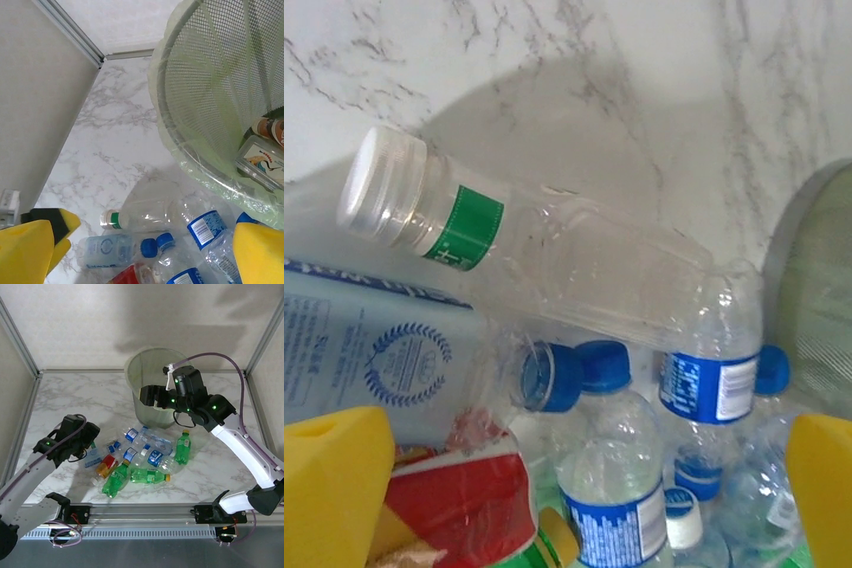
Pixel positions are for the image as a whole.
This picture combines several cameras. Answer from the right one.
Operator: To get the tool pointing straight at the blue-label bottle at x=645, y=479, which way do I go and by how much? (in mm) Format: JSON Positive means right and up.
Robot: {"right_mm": 32, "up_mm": -130}
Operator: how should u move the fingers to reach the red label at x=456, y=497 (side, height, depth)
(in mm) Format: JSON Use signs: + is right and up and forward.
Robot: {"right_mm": -49, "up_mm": -88, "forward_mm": 45}
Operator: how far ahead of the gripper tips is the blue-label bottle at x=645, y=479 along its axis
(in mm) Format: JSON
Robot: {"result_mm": 87}
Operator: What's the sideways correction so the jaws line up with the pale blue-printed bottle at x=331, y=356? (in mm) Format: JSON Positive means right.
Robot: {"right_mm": -77}
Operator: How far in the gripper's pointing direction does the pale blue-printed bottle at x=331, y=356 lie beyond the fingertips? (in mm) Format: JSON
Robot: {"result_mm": 42}
